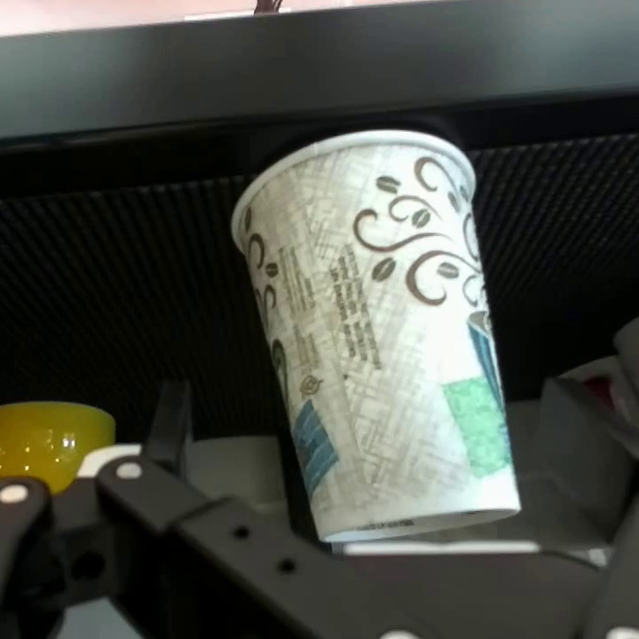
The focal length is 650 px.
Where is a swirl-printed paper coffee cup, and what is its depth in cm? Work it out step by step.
Location: (353, 216)
Opposite edges: (270, 349), (488, 319)
Apparent size = sqrt((488 - 270)^2 + (349 - 319)^2) = 220 px
Physical size: about 6.3 cm
Depth = focal length * physical size / apparent size = 650 * 6.3 / 220 = 18.6 cm
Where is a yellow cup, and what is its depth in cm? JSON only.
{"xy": [30, 437], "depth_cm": 37.3}
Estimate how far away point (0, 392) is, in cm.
35.8
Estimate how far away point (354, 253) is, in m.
0.184
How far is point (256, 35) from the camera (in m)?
0.212
